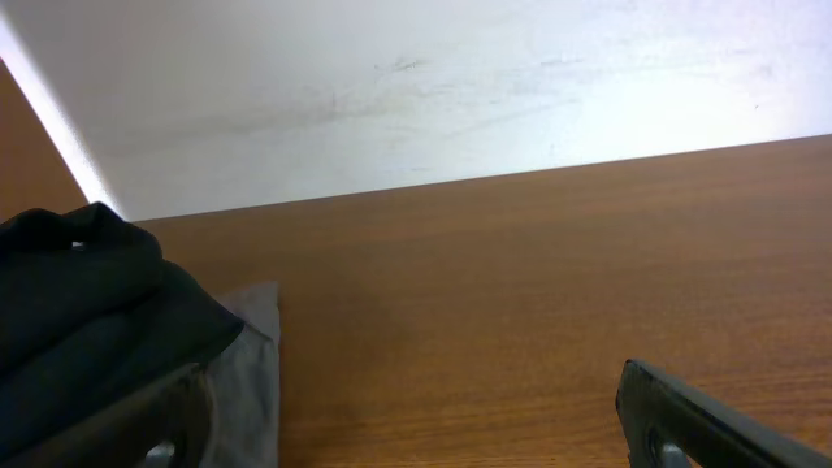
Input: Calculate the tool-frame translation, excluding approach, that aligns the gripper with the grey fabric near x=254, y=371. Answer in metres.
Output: The in-plane displacement from the gripper axis to the grey fabric near x=254, y=371 amounts to 0.128 metres to the left and 0.168 metres down.
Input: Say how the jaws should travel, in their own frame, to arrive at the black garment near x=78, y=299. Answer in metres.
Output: The hand-frame displacement from the fingertips to the black garment near x=78, y=299 is 0.167 metres to the left, 0.047 metres down and 0.099 metres forward.
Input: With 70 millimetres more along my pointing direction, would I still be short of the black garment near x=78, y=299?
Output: Yes.
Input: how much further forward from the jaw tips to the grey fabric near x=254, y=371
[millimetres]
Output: Roughly 176 millimetres ahead of the tips.
